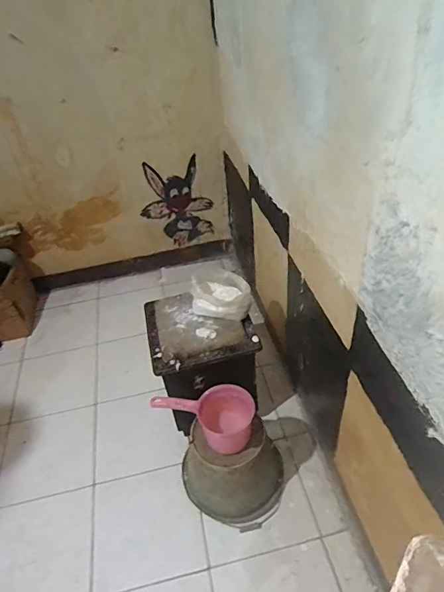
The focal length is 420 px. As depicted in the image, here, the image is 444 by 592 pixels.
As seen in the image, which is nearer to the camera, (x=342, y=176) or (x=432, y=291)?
(x=432, y=291)

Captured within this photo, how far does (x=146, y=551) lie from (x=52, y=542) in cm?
26.8

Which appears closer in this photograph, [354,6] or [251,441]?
[354,6]

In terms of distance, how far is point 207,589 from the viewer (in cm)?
105.2

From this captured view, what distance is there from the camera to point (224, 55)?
1.558m

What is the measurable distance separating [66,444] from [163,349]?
53.2cm

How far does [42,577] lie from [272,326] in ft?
3.389

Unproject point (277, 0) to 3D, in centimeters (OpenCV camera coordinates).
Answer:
(11.5, -61.3, 88.0)

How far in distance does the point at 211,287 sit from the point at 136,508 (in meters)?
0.667

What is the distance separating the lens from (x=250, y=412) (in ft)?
3.360

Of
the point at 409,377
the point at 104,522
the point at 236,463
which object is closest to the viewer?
the point at 409,377

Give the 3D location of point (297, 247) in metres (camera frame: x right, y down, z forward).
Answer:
(0.194, -0.123, 1.086)

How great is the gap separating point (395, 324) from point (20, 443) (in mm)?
1273

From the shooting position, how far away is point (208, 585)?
3.466ft

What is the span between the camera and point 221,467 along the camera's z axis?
1.074m

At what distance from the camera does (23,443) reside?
1407 millimetres

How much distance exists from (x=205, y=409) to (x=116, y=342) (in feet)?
2.304

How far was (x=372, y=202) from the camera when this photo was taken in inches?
26.23

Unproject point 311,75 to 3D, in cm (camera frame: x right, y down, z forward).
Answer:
(16.8, -41.2, 79.5)

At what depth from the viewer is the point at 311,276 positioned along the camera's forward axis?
105.9cm

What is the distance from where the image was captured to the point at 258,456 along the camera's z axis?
1.088 meters

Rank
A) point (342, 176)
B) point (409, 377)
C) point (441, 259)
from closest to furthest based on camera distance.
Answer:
point (441, 259), point (409, 377), point (342, 176)
